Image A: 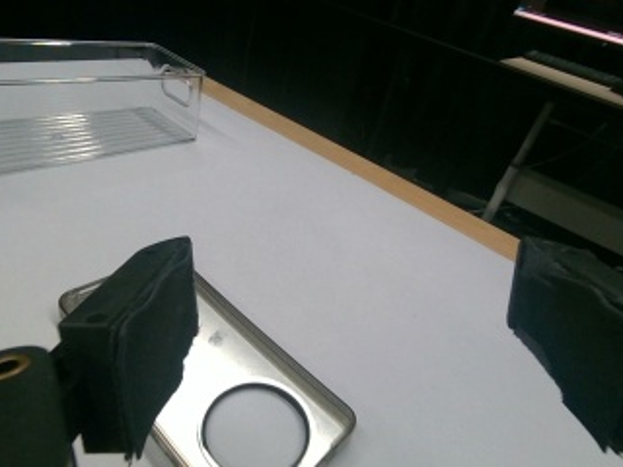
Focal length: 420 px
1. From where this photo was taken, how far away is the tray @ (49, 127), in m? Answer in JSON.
{"result_m": 0.391}
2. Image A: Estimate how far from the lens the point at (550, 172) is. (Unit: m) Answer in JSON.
{"result_m": 1.629}
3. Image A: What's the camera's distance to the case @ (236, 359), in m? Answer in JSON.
{"result_m": 0.240}
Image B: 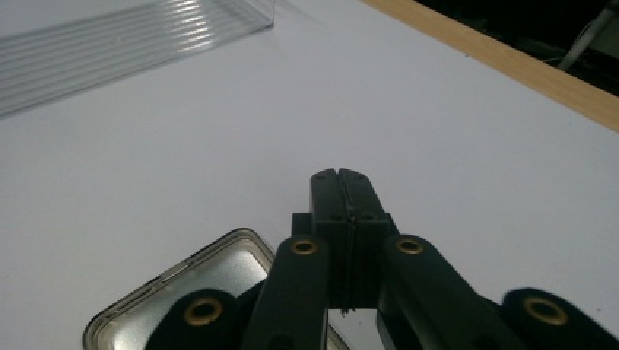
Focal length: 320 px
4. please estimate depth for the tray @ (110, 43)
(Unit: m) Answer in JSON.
{"result_m": 0.250}
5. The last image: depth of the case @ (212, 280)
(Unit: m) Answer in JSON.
{"result_m": 0.146}
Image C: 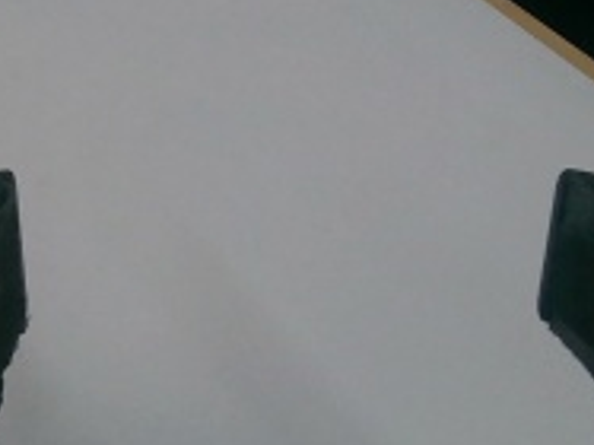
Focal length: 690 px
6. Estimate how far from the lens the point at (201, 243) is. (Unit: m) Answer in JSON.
{"result_m": 0.212}
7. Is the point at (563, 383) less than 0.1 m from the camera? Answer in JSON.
{"result": false}
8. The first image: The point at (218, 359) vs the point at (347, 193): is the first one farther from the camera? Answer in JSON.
{"result": false}
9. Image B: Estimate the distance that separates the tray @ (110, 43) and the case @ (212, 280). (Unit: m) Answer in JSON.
{"result_m": 0.217}
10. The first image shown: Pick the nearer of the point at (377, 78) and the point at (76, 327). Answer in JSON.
{"result": "point at (76, 327)"}
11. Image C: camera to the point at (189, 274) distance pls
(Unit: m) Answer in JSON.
{"result_m": 0.202}
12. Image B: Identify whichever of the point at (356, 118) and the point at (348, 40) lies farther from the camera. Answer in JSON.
{"result": "point at (348, 40)"}
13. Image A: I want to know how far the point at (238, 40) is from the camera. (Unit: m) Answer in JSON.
{"result_m": 1.551}
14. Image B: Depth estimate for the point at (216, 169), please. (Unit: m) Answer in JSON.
{"result_m": 0.185}
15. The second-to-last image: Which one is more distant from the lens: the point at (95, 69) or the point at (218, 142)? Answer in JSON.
{"result": "point at (95, 69)"}
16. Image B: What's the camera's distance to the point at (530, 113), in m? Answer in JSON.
{"result_m": 0.243}
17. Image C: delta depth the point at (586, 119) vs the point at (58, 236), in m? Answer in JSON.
{"result_m": 0.205}
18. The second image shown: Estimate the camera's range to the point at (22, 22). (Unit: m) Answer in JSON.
{"result_m": 0.254}
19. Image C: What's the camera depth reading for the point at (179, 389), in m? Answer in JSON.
{"result_m": 0.176}
